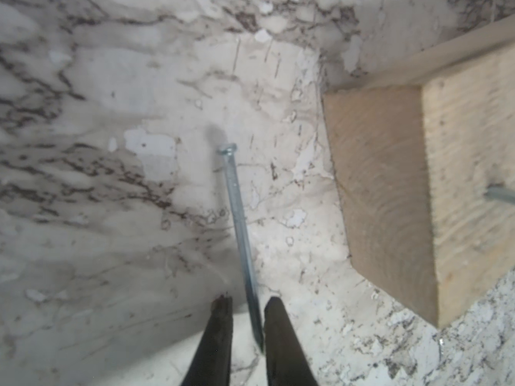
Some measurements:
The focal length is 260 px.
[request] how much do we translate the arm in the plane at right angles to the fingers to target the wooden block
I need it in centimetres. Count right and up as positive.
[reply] (7.3, 6.7)
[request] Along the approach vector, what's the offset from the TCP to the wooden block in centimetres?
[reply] 1.3
